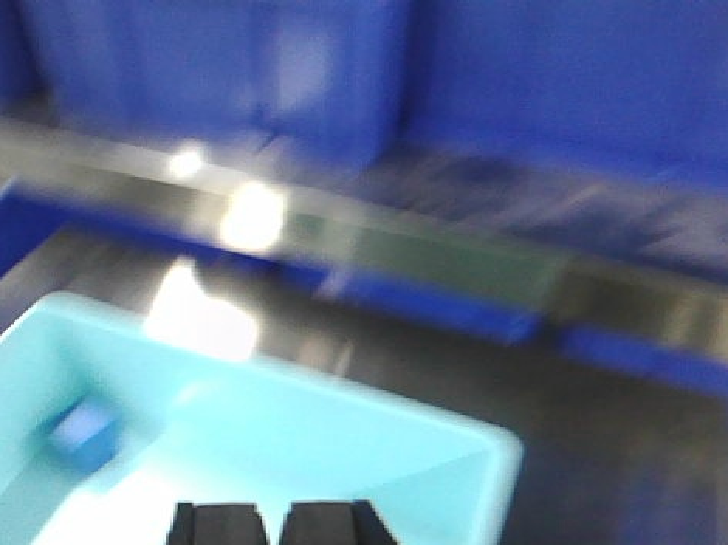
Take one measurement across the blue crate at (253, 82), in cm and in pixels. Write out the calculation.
True size ~ 33.1 cm
Endpoints: (50, 82), (401, 82)
Size in pixels = 401 - 50 = 351 px
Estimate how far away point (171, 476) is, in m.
0.550
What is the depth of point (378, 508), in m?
0.480
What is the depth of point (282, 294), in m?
0.787
